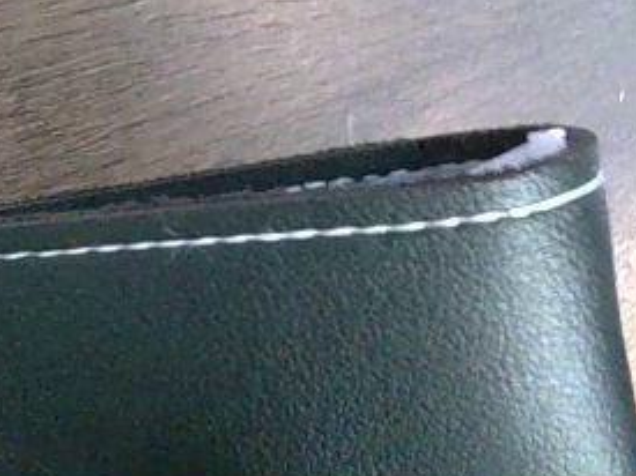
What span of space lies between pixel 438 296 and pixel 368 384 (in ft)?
0.03

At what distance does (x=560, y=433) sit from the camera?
8.5cm

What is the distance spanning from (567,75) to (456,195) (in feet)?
0.48

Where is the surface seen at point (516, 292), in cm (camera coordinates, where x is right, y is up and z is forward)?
(1.7, -0.5, 8.0)

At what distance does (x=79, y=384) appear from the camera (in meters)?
0.09

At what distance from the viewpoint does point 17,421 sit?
0.285 feet

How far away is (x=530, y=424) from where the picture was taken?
0.08 meters

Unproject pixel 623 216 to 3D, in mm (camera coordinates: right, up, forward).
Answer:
(76, 5, 239)

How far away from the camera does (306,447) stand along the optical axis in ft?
0.27

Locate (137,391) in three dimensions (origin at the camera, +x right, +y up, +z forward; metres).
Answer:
(-0.017, -0.015, 0.084)

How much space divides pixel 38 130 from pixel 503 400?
0.214 feet

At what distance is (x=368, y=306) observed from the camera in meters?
0.08

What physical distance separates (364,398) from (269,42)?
0.07 metres

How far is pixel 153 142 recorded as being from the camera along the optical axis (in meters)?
0.12

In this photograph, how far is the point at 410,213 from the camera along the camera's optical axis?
0.08 metres

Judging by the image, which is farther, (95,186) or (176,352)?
(95,186)

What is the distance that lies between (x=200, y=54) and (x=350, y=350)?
65 millimetres

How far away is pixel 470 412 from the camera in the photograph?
82mm
